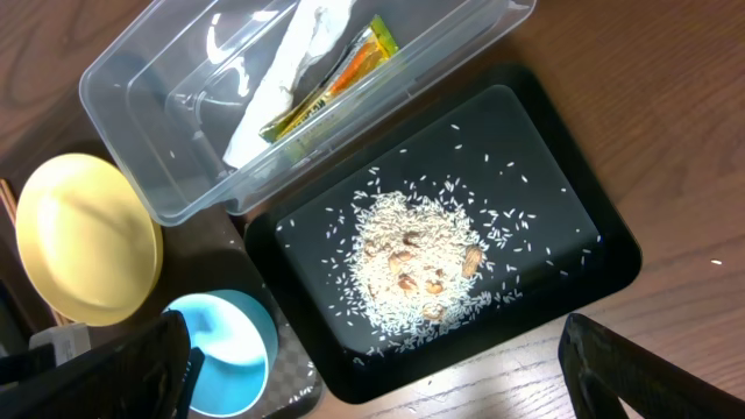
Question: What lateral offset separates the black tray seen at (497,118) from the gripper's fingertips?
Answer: Around 10.2 cm to the right.

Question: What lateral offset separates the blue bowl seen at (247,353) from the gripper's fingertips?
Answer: Around 12.7 cm to the left.

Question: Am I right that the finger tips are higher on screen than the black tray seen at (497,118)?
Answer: No.

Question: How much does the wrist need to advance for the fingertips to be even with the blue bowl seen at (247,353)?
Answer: 21.7 cm ahead.

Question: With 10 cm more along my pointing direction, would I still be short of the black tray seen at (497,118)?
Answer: Yes.

